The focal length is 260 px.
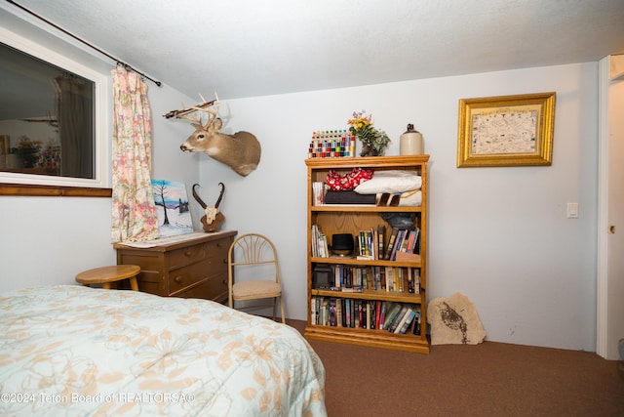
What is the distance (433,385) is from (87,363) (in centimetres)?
190

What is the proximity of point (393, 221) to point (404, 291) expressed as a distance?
62 centimetres

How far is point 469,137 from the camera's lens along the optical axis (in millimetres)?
2242

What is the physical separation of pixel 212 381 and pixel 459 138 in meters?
2.45

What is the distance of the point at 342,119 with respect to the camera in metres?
2.51

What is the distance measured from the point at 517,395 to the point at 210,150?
2.88 metres

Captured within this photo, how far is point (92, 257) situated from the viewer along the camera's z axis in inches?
71.6

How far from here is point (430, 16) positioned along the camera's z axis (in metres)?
1.51

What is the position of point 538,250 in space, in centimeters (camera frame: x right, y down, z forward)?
(190, 35, 217)

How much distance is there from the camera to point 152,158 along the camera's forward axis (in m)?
2.30

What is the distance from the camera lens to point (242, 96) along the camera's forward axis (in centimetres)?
270

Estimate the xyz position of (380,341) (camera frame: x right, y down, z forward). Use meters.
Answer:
(0.57, 1.10, 2.16)

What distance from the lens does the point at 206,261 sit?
7.71 feet

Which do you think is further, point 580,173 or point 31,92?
point 580,173

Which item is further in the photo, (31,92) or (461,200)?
(461,200)

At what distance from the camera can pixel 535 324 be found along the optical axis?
2.19m

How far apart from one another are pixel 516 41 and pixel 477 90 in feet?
1.61

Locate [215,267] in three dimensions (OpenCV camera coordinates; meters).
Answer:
(-0.92, 0.56, 2.50)

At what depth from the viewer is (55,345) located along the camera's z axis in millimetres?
737

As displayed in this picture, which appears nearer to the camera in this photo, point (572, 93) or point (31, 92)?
point (31, 92)

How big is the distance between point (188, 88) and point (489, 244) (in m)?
3.12
